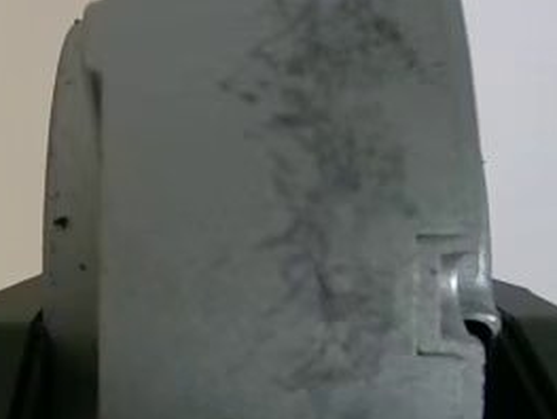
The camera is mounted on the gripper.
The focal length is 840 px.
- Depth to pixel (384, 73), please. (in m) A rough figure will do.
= 0.07
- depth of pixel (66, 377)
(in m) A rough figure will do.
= 0.07
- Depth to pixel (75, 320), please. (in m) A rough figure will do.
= 0.08
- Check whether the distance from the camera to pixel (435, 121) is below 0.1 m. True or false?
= True
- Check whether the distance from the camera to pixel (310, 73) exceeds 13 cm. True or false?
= False
